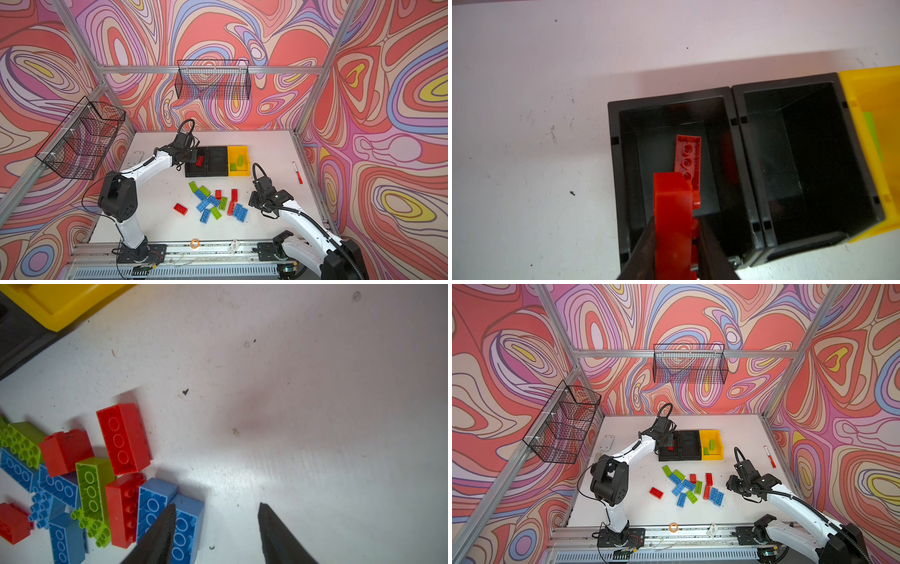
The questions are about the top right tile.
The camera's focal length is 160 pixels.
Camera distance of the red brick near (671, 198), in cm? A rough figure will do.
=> 7 cm
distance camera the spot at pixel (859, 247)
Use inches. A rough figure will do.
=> 9 in
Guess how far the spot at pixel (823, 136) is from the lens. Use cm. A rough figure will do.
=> 18 cm
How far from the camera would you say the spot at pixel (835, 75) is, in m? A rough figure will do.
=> 0.17 m
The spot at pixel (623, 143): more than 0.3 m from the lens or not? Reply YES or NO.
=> NO
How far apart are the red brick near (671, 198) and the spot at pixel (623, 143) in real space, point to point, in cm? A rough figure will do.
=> 9 cm
